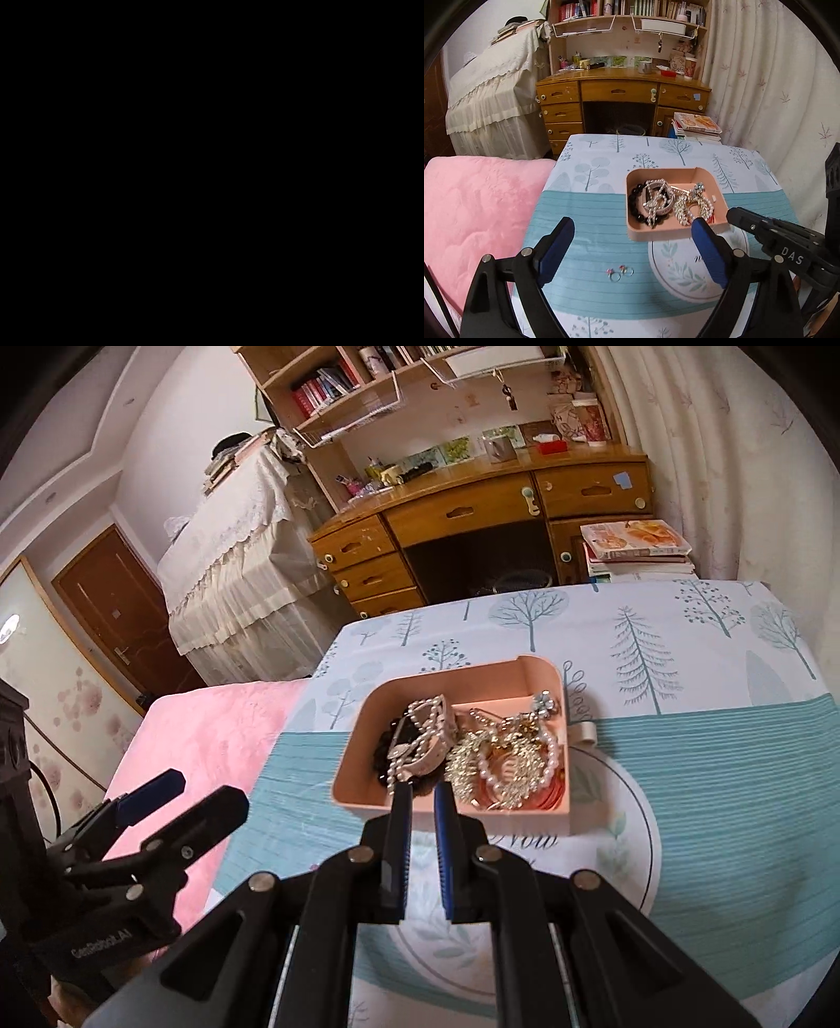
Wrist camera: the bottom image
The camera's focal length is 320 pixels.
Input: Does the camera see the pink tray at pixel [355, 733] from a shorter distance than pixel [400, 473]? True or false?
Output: true
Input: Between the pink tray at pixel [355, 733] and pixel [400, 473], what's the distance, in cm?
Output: 132.4 centimetres
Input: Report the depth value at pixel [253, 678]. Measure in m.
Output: 1.749 metres
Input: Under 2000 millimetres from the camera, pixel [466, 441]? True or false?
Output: true
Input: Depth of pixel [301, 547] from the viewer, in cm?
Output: 115.2 centimetres
